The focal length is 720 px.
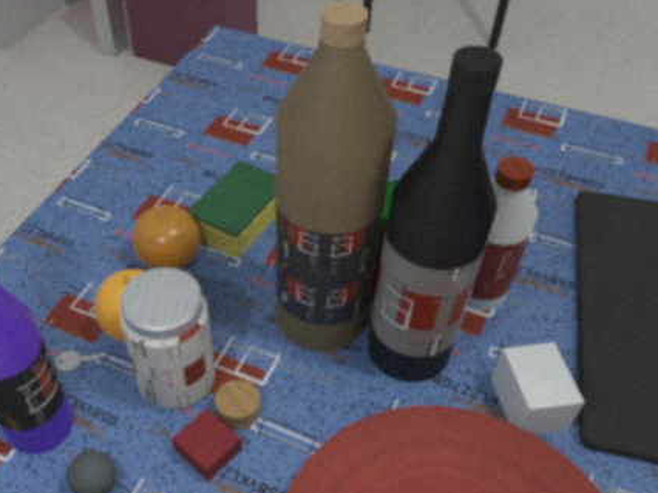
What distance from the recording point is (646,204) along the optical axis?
81.8 centimetres

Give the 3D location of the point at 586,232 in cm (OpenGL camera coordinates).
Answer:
(26.1, 1.2, -78.3)

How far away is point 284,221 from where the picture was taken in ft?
1.887

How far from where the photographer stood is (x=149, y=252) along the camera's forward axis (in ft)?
2.260

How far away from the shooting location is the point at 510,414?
627 mm

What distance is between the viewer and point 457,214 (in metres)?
0.515

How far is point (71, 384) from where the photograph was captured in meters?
0.628

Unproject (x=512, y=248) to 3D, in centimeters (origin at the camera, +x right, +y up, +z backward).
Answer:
(15.8, -0.3, -65.8)

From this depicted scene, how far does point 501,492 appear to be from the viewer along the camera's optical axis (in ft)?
1.905

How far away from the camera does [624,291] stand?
0.729 metres

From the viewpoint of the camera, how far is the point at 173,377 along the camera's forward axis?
577 millimetres
